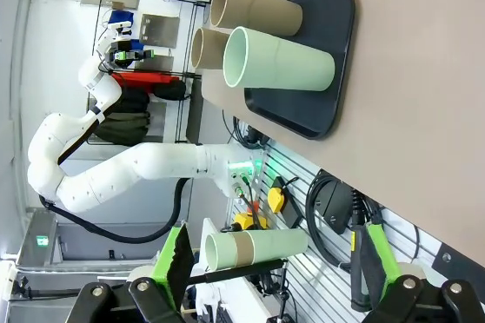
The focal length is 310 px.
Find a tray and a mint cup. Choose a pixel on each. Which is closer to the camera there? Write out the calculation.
Tray: pixel (339, 21), depth ≈ 46.8 cm
Mint cup: pixel (279, 59), depth ≈ 42.2 cm
Depths: 42.2 < 46.8
Closer to the camera: mint cup
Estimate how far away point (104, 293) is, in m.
0.088
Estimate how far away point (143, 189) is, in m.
4.014
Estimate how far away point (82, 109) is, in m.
3.668
